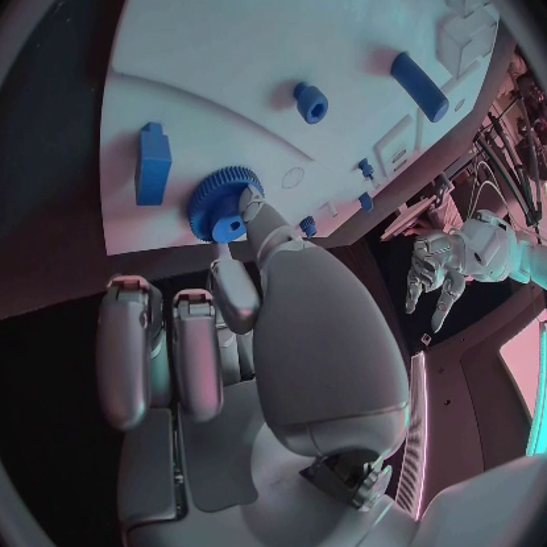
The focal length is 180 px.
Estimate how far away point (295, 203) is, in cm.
19.5
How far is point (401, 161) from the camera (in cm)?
19.8
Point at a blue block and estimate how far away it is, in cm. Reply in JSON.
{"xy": [156, 162], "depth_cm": 5.5}
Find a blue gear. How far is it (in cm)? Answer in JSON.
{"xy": [219, 204], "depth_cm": 11.4}
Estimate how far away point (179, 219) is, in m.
0.13
